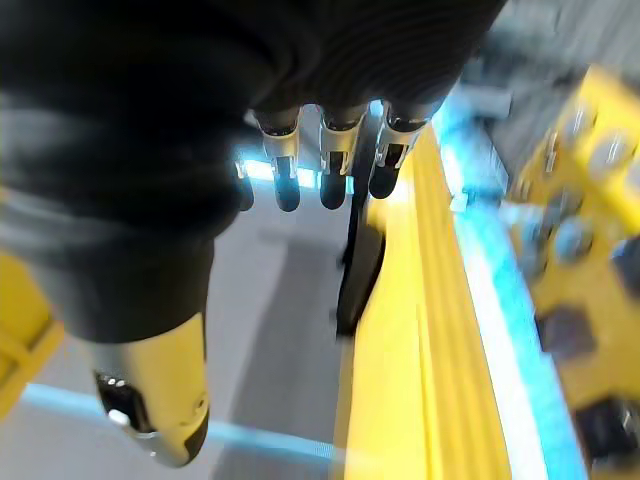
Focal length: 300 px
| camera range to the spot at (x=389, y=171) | 5.1 in |
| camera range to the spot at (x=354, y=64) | 2.1 in |
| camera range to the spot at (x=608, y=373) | 19.1 in |
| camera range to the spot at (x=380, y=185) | 5.4 in |
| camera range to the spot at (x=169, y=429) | 4.7 in |
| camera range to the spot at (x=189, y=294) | 3.1 in |
